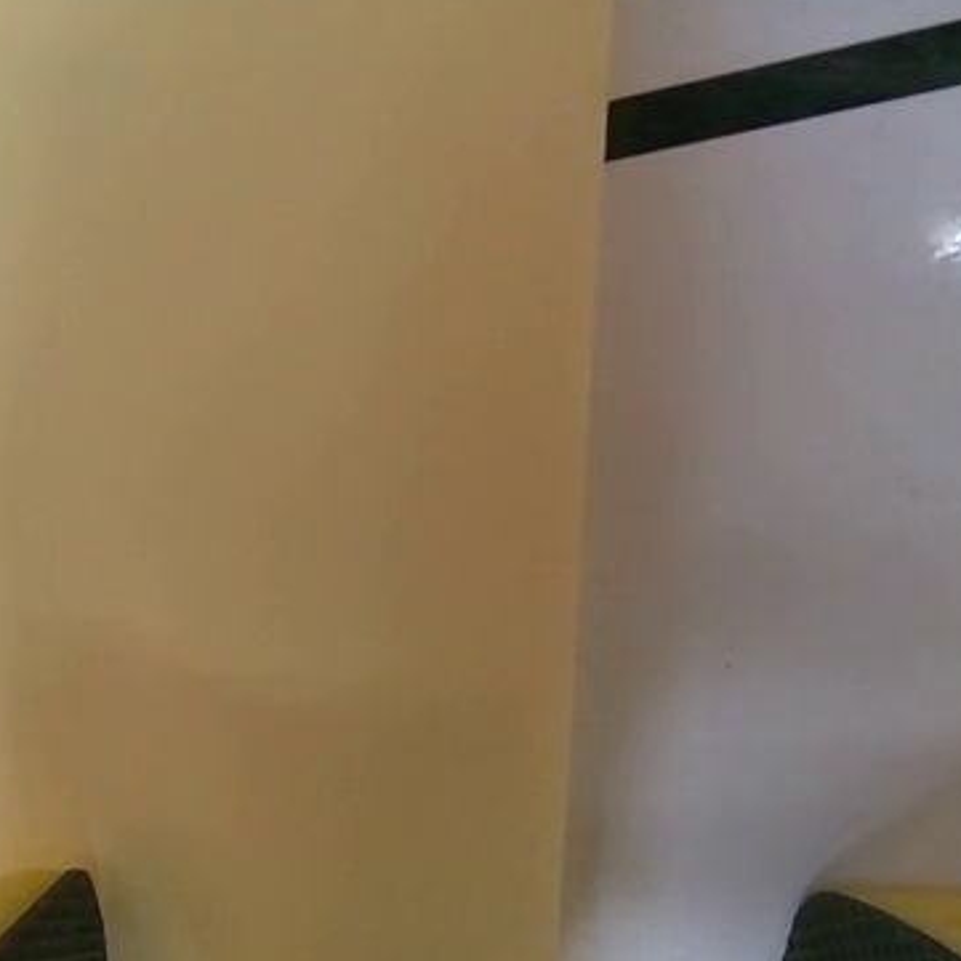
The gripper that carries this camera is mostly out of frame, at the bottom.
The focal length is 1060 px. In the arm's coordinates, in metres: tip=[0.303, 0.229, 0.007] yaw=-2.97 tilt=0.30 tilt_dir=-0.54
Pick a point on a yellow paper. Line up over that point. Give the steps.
Yellow paper: at (121, 232)
Spot straight below the gripper: (467, 917)
Offset right in the image ~ -0.025 m
Offset up in the image ~ 0.059 m
Image right, in the arm's axes = (cos(yaw), sin(yaw)) = (cos(-2.97), sin(-2.97)) = (-0.985, -0.171)
Image up, in the arm's axes = (-sin(yaw), cos(yaw)) = (0.171, -0.985)
Move = offset right * image right + offset up * image up = -0.025 * (-0.985, -0.171) + 0.059 * (0.171, -0.985) = (0.035, -0.054) m
Goal = tip + move = (0.303, 0.229) + (0.035, -0.054) = (0.338, 0.175) m
Distance to move = sqrt(0.035**2 + (-0.054)**2) = 0.064 m
Lined up already (within 0.02 m)? 0.064 >= 0.02, so no
